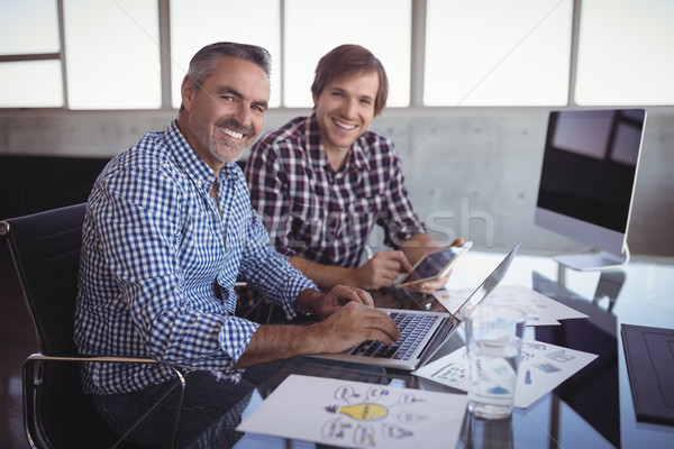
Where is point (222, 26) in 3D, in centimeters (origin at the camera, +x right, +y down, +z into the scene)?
(-95, -165, 468)

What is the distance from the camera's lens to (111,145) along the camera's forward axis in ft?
16.4

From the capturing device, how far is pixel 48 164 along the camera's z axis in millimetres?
4855

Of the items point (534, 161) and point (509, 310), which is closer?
point (509, 310)

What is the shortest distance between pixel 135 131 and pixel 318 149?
3360 mm

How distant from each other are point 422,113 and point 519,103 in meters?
0.71

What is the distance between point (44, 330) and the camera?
1.13 m

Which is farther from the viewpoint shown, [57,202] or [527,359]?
[57,202]

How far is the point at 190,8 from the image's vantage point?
467cm

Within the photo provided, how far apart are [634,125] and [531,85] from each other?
2603 mm

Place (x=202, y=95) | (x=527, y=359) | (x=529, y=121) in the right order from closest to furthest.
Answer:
(x=527, y=359) → (x=202, y=95) → (x=529, y=121)

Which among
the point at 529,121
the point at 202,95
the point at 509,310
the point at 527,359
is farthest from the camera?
the point at 529,121

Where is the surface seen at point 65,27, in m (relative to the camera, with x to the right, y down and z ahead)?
(-2.42, -1.76, 5.01)

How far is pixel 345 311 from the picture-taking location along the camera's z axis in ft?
3.56

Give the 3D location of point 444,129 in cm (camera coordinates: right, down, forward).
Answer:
(81, -72, 425)

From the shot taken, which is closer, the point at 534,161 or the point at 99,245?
the point at 99,245

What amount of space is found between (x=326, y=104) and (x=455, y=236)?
8.92ft

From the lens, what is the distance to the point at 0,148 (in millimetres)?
5332

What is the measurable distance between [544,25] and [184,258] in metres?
3.64

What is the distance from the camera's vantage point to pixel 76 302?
4.08 feet

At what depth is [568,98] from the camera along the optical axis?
4.01 meters

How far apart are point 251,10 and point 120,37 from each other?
1.32 meters

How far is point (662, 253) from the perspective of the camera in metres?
3.98
